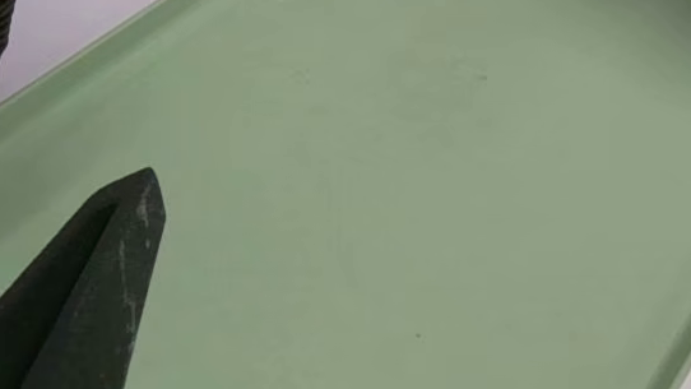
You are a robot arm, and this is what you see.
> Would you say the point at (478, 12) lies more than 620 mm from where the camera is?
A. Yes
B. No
B. No
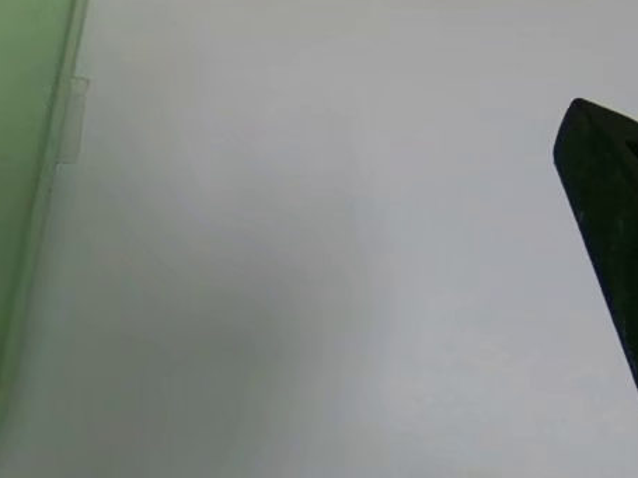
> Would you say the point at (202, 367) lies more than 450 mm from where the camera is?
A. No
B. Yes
A. No
